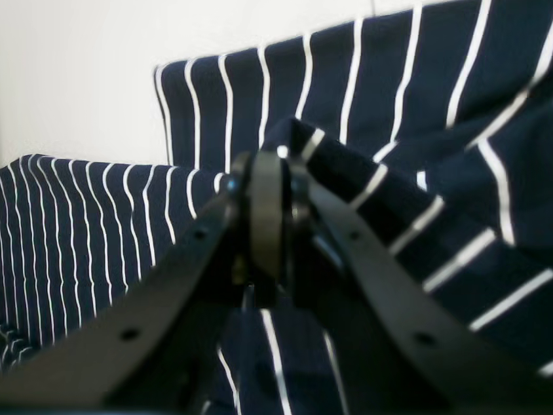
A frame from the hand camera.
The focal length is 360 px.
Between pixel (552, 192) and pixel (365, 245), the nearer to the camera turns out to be pixel (365, 245).
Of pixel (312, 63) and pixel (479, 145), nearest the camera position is pixel (479, 145).
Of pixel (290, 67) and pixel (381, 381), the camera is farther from pixel (290, 67).
